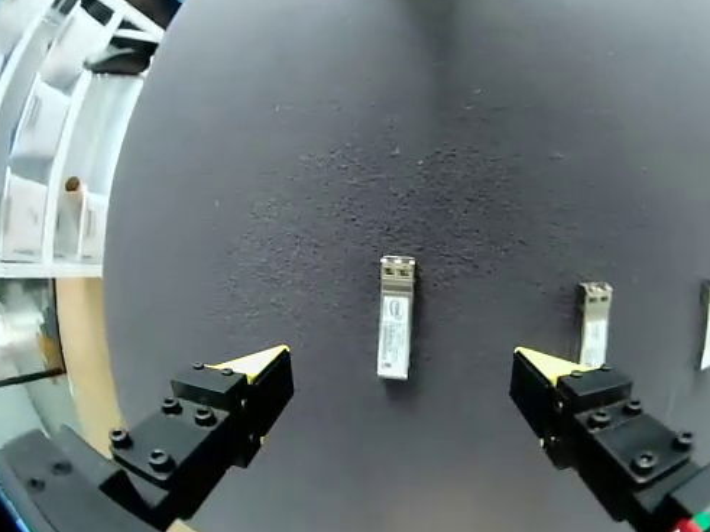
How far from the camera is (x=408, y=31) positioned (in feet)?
0.445

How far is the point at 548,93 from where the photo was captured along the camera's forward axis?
0.114 metres

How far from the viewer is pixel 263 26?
0.539 feet

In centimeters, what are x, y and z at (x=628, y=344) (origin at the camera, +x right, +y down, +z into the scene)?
(13.4, 4.5, 10.3)

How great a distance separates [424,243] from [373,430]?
0.097 m

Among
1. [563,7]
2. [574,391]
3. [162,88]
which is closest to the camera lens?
[574,391]

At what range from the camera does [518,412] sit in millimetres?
120

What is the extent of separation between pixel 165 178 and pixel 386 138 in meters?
0.160

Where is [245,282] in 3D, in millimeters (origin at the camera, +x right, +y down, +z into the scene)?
(-61, 10, 160)

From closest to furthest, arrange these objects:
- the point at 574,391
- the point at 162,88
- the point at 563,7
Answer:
the point at 574,391, the point at 563,7, the point at 162,88

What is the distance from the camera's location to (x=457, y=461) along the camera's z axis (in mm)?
127

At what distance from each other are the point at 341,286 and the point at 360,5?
0.178 metres

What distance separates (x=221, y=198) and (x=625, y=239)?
22.1 cm

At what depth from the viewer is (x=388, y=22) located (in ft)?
0.456

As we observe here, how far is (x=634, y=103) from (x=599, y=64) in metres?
0.031

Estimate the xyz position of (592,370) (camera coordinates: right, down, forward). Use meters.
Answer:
(0.063, 0.031, 0.061)

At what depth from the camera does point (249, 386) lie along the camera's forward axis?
0.267 feet

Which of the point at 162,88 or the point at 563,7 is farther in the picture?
the point at 162,88

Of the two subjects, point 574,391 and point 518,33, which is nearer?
point 574,391

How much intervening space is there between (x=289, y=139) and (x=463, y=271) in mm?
113

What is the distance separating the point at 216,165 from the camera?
16.8 cm

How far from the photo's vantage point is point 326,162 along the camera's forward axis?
0.148 meters

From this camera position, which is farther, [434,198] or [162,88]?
[162,88]
